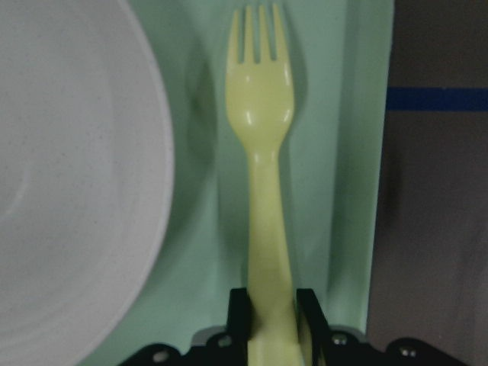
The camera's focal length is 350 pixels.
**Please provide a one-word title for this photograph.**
Cutlery

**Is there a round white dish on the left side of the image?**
Yes, there is.

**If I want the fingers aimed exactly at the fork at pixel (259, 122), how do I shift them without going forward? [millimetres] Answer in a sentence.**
Lining up the fingers on the fork at pixel (259, 122) means moving them 6 mm left and 84 mm up.

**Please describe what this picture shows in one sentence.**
A dark gripper is positioned around the handle of a pale yellow fork lying on a light green tray, with a round white dish on the left.

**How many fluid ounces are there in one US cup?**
There are eight US fluid ounces in one US cup.

